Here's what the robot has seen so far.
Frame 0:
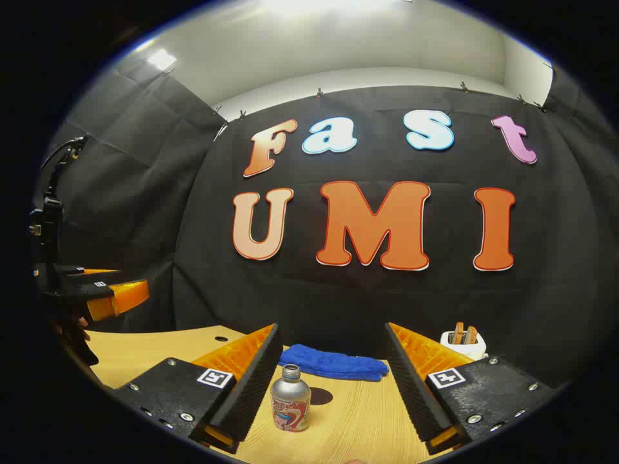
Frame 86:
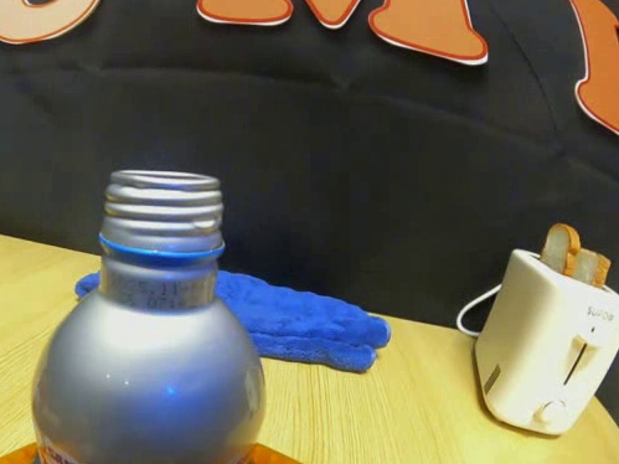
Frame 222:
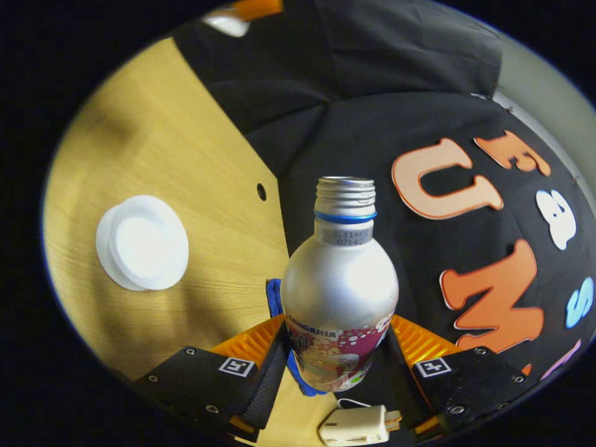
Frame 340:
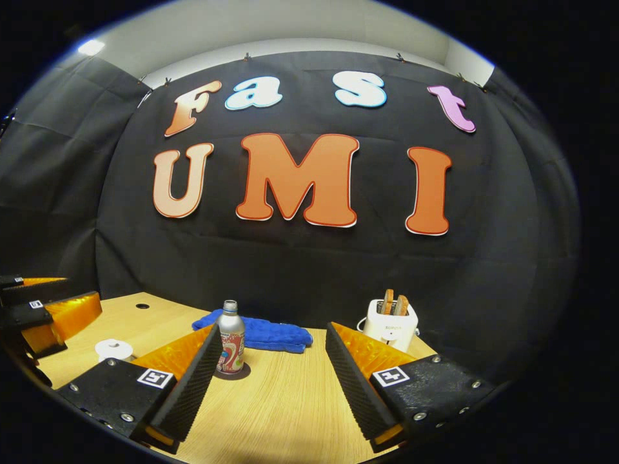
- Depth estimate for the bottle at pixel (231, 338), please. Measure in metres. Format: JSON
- {"answer_m": 0.300}
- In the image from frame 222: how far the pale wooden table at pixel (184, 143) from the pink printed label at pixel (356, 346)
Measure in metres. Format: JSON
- {"answer_m": 0.421}
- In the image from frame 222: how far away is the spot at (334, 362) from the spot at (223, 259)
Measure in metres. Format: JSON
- {"answer_m": 0.296}
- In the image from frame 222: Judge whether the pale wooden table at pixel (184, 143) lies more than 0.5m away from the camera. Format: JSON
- {"answer": false}
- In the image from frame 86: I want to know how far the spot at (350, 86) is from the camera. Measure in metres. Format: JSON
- {"answer_m": 0.439}
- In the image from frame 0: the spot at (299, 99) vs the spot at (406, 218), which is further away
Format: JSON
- {"answer": "spot at (299, 99)"}
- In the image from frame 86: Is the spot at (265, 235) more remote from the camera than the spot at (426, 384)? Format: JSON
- {"answer": true}
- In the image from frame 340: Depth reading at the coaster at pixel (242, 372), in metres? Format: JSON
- {"answer_m": 0.316}
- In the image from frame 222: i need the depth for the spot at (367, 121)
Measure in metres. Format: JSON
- {"answer_m": 0.608}
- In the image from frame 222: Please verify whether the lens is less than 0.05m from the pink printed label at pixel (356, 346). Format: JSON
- {"answer": false}
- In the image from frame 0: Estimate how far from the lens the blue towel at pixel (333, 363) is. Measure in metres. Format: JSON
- {"answer_m": 0.502}
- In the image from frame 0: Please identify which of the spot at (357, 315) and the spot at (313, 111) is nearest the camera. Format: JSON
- {"answer": "spot at (357, 315)"}
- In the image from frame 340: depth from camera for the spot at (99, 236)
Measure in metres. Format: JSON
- {"answer_m": 0.555}
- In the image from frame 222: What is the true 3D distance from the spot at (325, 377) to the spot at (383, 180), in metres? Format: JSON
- {"answer_m": 0.570}
